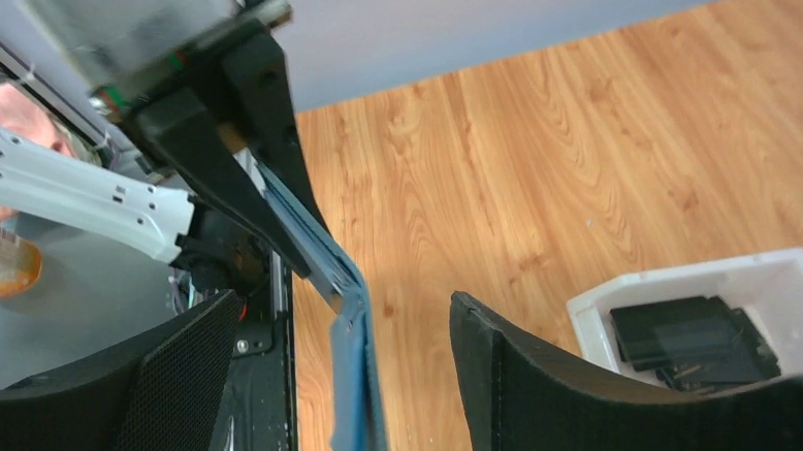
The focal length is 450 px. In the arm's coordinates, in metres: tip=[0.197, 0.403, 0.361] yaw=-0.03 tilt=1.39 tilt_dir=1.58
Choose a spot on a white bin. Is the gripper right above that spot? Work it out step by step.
White bin: pixel (756, 281)
Spot straight below the gripper: (365, 338)
Offset right in the image ≈ 0.307 m
Offset up in the image ≈ 0.111 m
Image right, in the arm's axes = (cos(yaw), sin(yaw)) = (cos(-0.03), sin(-0.03)) = (1.000, -0.030)
Image up, in the arm's axes = (-sin(yaw), cos(yaw)) = (0.030, 1.000)
Move = offset right × image right + offset up × image up = 0.307 × (1.000, -0.030) + 0.111 × (0.030, 1.000) = (0.310, 0.102) m
New position = tip + move = (0.197, 0.403) + (0.310, 0.102) = (0.507, 0.505) m
Length of the move = √(0.310² + 0.102²) = 0.326 m
Lined up (within 0.02 m)? 0.326 ≥ 0.02, so no
